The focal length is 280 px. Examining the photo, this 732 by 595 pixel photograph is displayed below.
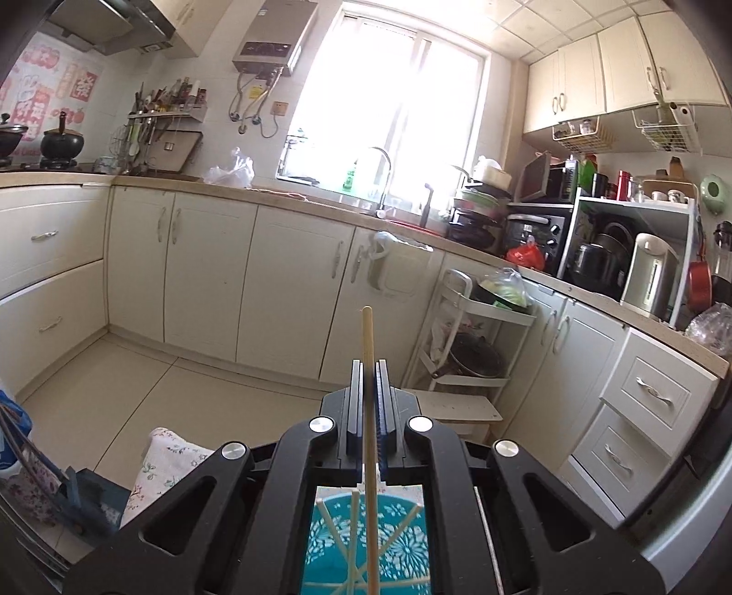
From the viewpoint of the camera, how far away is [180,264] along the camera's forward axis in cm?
95.3

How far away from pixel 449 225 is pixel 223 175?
1.220 metres

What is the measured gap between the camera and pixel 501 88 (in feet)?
4.465

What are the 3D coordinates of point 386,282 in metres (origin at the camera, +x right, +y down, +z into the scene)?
(0.078, -0.054, 0.980)

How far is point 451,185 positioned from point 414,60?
3.032 ft

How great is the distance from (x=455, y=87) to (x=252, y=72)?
128.6cm

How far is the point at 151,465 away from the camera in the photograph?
0.237m

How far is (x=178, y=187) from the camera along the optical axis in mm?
866

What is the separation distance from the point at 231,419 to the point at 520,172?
6.632 feet

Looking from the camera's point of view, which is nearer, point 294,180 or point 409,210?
point 294,180

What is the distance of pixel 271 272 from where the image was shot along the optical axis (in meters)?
1.018

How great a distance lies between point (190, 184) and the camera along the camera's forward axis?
0.872 meters

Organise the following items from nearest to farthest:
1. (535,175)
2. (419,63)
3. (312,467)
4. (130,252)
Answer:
(312,467) < (130,252) < (535,175) < (419,63)

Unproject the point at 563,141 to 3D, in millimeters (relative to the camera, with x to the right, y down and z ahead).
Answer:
(1107, -864, 1085)

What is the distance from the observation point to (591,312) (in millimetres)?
699

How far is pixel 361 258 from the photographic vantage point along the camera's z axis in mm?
1044

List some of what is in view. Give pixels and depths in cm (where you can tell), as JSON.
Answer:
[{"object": "white shelf cart", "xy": [488, 307], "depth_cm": 88.2}, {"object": "teal cut-out basket", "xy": [366, 544]}, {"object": "wooden chopstick", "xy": [368, 347]}]

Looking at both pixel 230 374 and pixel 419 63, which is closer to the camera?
pixel 230 374
